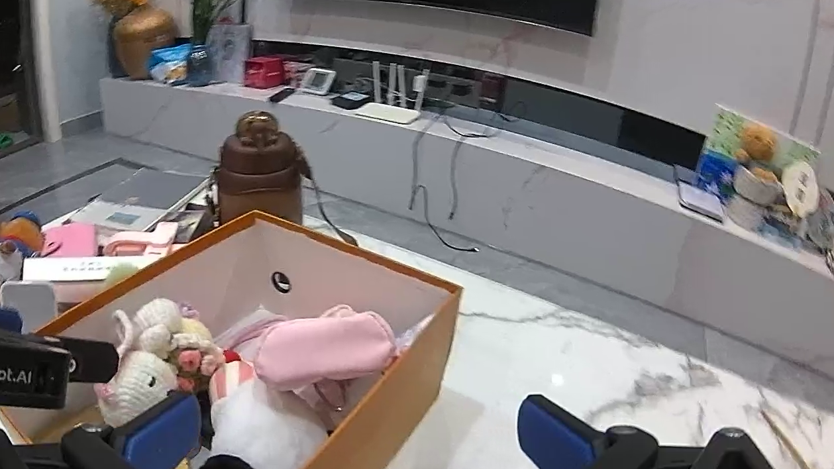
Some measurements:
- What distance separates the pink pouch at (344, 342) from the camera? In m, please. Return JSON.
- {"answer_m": 0.302}
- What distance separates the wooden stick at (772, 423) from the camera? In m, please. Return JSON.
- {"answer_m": 0.394}
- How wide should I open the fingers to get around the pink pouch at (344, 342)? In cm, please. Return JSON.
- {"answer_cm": 3.9}
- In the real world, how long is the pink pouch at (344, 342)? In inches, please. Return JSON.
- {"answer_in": 3.5}
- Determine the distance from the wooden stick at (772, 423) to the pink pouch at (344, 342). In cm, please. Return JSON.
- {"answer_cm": 49.1}
